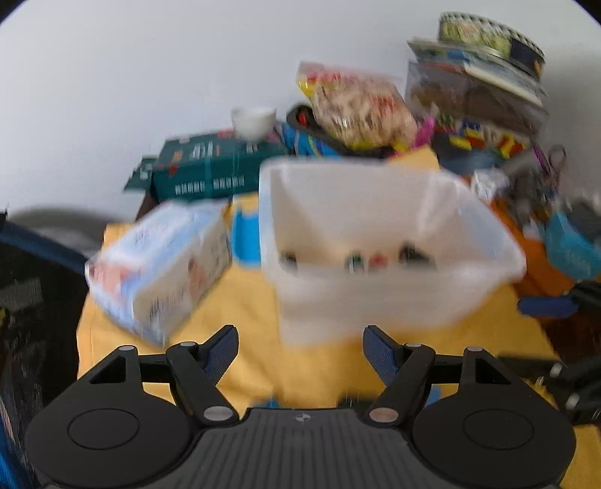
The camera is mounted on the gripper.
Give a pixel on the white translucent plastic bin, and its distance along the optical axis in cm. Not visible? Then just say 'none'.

x=375, y=301, 23.9 cm

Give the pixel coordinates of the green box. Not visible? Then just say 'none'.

x=213, y=169

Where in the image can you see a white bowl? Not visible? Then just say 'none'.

x=253, y=120

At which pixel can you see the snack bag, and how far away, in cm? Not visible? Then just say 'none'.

x=357, y=105, 49.1 cm

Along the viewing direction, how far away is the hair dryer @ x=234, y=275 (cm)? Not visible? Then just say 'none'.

none

